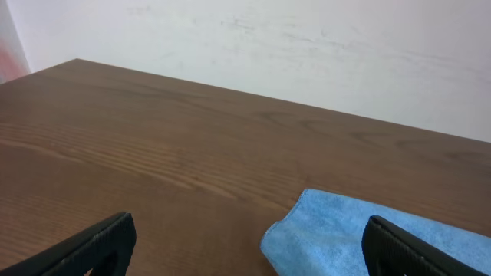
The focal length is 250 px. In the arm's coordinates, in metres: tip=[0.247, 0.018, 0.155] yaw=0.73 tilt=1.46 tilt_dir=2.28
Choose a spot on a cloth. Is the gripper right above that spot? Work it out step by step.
Cloth: at (311, 244)
Going straight down, the gripper lands: below the image
Error right in the image ≈ 0.091 m
Error up in the image ≈ 0.101 m
Image right, in the arm's axes = (cos(yaw), sin(yaw)) = (cos(0.73), sin(0.73)) = (0.745, 0.667)
Image up, in the arm's axes = (-sin(yaw), cos(yaw)) = (-0.667, 0.745)
Move = error right × image right + error up × image up = 0.091 × (0.745, 0.667) + 0.101 × (-0.667, 0.745) = (0.000, 0.136) m
Goal = tip + move = (0.247, 0.018) + (0.000, 0.136) = (0.247, 0.154) m
Distance to move = √(0.000² + 0.136²) = 0.136 m
Lined up (within 0.02 m)? 0.136 ≥ 0.02, so no
